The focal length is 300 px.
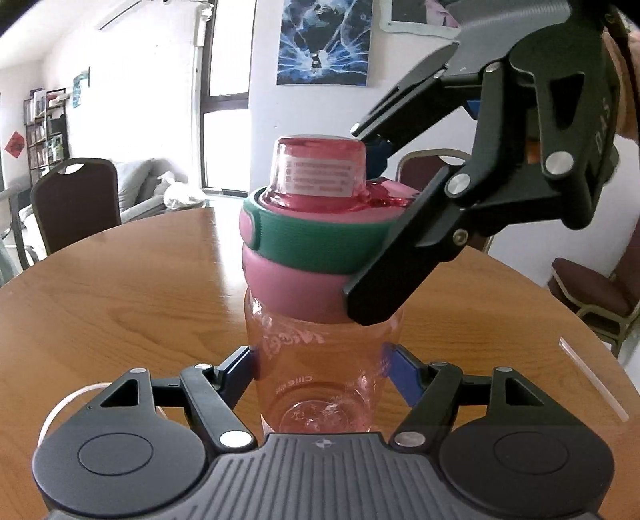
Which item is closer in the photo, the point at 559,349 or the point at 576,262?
the point at 559,349

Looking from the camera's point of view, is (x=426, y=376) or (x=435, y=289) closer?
(x=426, y=376)

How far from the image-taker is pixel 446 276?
1.463ft

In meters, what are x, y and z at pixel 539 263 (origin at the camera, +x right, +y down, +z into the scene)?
(1.047, -0.076, 1.203)

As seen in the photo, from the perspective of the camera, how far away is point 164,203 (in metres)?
1.663

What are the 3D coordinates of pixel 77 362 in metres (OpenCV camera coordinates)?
(-0.273, 0.091, 0.231)

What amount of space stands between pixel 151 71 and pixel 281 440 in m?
2.401

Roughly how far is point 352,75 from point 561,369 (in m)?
1.313

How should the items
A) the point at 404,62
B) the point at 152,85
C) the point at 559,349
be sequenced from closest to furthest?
the point at 559,349 → the point at 404,62 → the point at 152,85

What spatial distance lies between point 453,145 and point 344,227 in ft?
4.107

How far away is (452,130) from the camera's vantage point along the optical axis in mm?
1061

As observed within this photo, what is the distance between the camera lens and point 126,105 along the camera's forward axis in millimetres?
1658

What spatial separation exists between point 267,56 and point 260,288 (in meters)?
1.581

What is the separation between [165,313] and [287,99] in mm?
1317

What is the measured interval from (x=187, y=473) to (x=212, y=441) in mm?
13

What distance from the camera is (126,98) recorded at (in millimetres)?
1629

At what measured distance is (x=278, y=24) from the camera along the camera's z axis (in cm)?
107.2

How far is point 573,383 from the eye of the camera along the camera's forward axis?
244mm

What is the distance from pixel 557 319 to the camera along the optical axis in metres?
0.352

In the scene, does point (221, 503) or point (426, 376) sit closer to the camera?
point (221, 503)

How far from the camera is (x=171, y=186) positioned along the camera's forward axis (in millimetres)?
1631

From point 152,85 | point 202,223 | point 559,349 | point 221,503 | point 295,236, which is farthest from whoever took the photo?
point 152,85

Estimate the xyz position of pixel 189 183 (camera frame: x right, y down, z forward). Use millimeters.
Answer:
(-921, -641, 1769)
